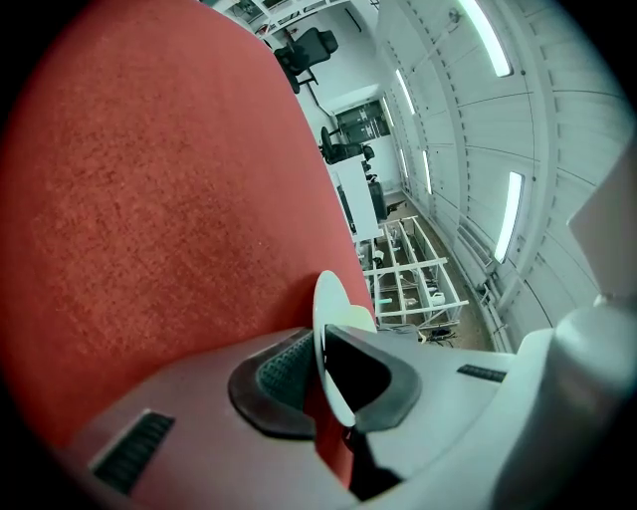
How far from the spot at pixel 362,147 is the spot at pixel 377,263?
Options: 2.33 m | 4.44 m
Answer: 2.33 m
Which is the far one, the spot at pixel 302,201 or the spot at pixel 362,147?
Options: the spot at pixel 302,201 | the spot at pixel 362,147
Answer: the spot at pixel 362,147
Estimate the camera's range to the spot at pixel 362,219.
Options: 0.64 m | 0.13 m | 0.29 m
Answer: 0.64 m
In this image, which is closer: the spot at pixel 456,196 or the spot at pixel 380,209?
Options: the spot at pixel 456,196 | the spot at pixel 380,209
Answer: the spot at pixel 380,209
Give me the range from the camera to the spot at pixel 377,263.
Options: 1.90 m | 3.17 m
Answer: 3.17 m
